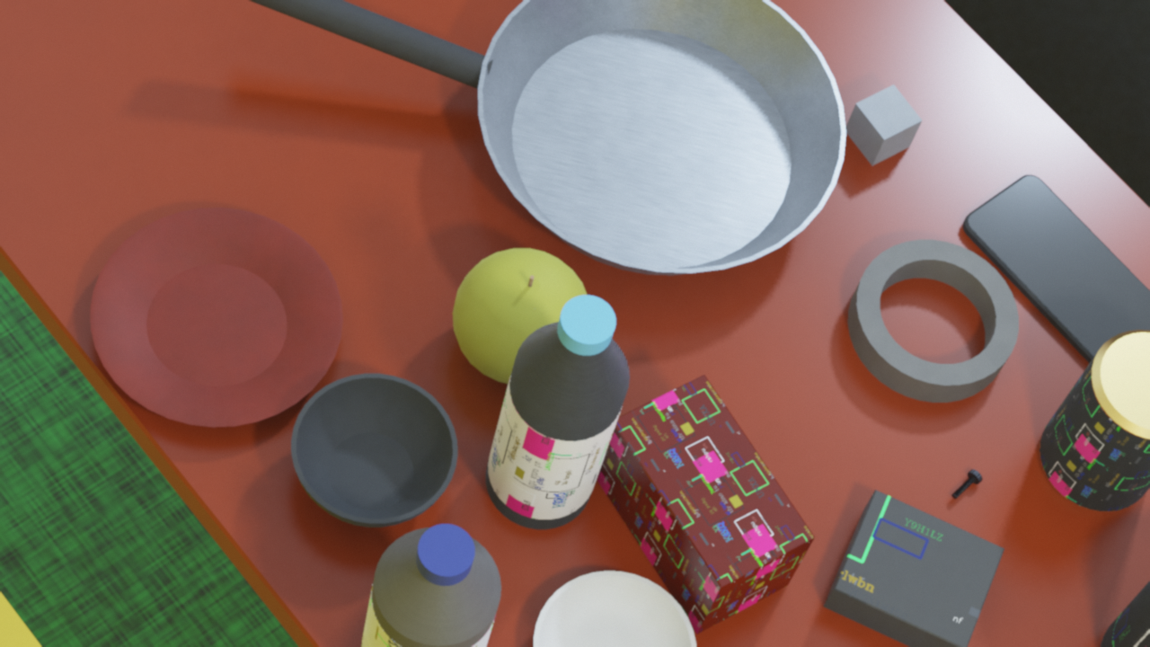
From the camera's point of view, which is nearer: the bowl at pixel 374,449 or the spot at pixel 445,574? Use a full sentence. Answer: From the camera's viewpoint, the closer of the bowl at pixel 374,449 and the spot at pixel 445,574 is the spot at pixel 445,574.
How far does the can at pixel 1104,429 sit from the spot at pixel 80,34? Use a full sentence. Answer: The Euclidean distance from the spot at pixel 80,34 to the can at pixel 1104,429 measures 0.70 m.
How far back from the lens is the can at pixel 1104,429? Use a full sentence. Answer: The range from the camera to the can at pixel 1104,429 is 1.47 m.
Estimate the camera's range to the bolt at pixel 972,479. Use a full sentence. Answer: The range from the camera to the bolt at pixel 972,479 is 1.54 m.
